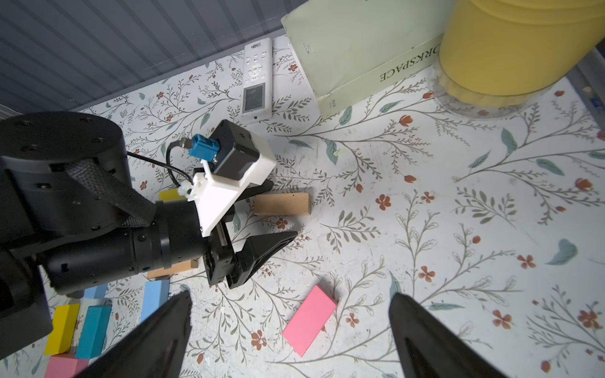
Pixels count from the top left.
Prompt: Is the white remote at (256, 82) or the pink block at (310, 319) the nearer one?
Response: the pink block

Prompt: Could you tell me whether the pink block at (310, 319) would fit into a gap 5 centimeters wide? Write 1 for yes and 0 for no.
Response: 1

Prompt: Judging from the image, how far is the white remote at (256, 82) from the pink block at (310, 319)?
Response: ~33.0 centimeters

